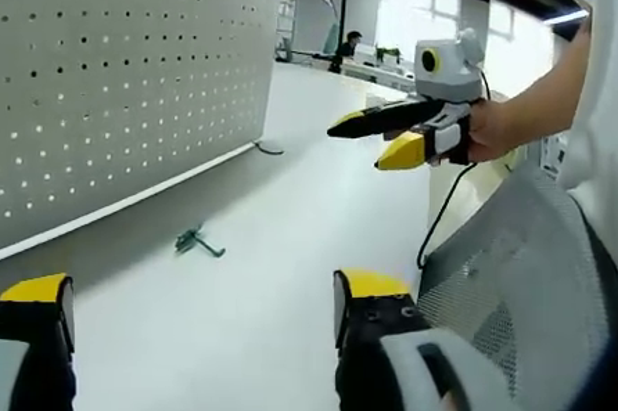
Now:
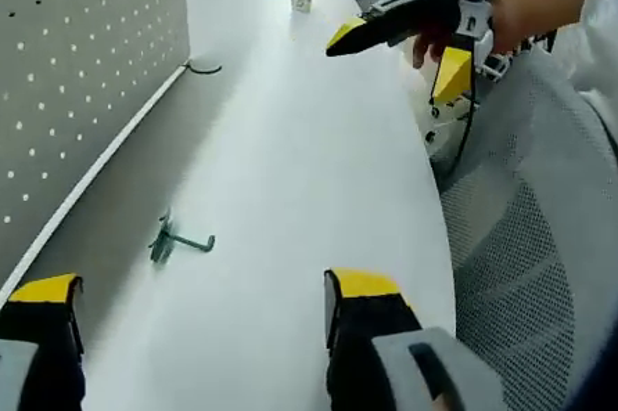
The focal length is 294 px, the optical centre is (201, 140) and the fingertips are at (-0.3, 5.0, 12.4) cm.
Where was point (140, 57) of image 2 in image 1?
[209, 126]
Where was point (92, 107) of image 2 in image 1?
[162, 147]
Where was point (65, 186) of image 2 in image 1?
[125, 191]
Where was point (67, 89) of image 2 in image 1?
[148, 127]
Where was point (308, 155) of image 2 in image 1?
[322, 222]
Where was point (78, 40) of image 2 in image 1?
[166, 97]
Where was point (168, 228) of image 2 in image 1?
[196, 233]
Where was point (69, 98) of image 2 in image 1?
[147, 134]
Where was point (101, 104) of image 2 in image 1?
[169, 148]
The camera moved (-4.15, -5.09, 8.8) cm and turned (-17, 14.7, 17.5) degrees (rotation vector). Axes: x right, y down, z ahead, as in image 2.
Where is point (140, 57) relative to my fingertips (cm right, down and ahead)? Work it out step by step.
Match in image 1: (209, 126)
Lens distortion: too large to triangulate
Depth ≈ 32.9 cm
Right of the camera ≈ -7.1 cm
Down from the camera ≈ -9.8 cm
From the fingertips = (right, down, depth) − fingertips = (-7.1, -9.8, 32.9) − (-0.3, 5.0, 12.4) = (-6.8, -14.8, 20.5) cm
Would the fingertips close on that exact spot? no
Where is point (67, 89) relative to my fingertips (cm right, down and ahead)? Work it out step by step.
Match in image 1: (148, 127)
Lens distortion: too large to triangulate
Depth ≈ 22.7 cm
Right of the camera ≈ -11.4 cm
Down from the camera ≈ -4.4 cm
From the fingertips = (right, down, depth) − fingertips = (-11.4, -4.4, 22.7) − (-0.3, 5.0, 12.4) = (-11.1, -9.4, 10.3) cm
Would the fingertips close on that exact spot? no
